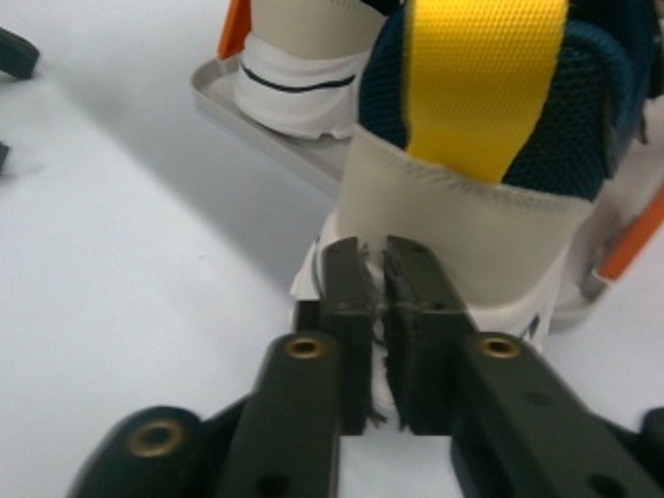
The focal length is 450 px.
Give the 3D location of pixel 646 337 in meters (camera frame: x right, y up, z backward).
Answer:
(0.118, -0.033, -0.167)

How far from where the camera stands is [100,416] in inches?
6.26

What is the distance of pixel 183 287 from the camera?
0.621ft

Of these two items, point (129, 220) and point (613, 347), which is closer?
point (613, 347)

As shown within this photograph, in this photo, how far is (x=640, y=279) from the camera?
0.181 m

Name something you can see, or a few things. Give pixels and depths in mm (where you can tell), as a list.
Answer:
- shoe (476, 156)
- tray (270, 129): 232 mm
- table sheet (84, 291): 190 mm
- woven yellow pull strap (484, 71)

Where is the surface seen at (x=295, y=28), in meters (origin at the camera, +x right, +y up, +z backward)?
(-0.016, 0.097, -0.198)

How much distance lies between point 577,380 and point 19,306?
22.1 cm

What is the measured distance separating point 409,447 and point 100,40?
32.6 cm

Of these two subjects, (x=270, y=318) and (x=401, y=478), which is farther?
(x=270, y=318)

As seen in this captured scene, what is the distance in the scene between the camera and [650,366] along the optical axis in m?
0.161

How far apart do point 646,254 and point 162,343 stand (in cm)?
20.1

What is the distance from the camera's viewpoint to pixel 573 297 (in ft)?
0.559

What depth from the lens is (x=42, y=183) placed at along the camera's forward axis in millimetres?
232

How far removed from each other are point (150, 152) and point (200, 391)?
0.138m

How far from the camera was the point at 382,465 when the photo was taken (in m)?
0.150

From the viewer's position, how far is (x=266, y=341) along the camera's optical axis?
0.173 meters

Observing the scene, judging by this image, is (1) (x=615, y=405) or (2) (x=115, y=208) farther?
(2) (x=115, y=208)
